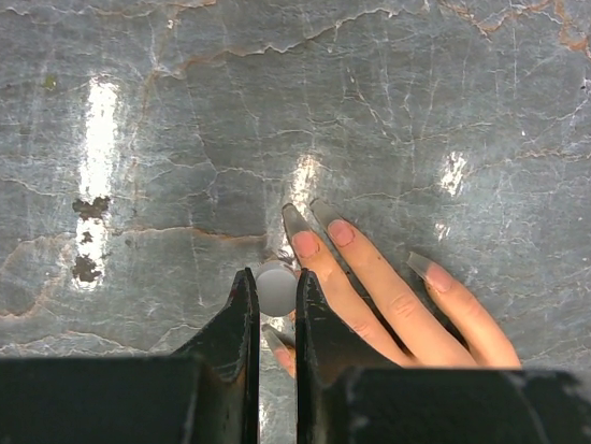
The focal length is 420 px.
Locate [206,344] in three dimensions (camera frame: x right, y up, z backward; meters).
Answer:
(-0.019, -0.026, -0.088)

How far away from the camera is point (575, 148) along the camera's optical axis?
21.1 cm

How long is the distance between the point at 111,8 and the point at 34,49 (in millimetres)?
30

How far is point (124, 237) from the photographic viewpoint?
0.168 metres

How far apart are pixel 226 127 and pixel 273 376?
0.120 m

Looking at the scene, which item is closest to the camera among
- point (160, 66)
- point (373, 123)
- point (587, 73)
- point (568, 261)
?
point (160, 66)

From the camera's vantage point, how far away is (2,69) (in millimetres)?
142

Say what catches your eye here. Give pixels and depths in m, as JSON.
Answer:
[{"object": "small white cap", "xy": [276, 288], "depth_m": 0.134}, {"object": "table", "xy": [152, 99], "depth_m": 0.157}, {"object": "nails", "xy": [306, 243], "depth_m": 0.179}]

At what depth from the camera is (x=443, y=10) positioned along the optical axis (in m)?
0.175

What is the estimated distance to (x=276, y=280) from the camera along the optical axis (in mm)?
134

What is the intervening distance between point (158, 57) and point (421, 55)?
4.19 inches

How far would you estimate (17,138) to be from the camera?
0.488 ft

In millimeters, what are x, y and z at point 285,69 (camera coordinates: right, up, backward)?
(-4, 60, -166)

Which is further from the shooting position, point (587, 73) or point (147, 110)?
point (587, 73)

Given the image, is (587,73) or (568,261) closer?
(587,73)

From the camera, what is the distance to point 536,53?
19.1 cm

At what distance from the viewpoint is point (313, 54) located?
16.7cm

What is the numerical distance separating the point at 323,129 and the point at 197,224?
0.215ft
